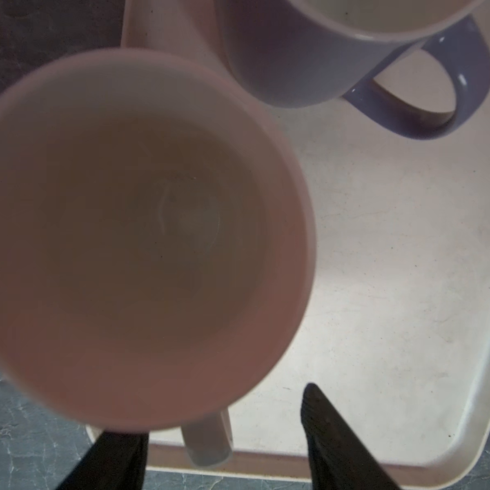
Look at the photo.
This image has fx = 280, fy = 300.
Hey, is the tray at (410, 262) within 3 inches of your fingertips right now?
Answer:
nope
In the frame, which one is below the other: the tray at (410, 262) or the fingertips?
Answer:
the fingertips
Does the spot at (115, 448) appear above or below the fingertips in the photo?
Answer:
below
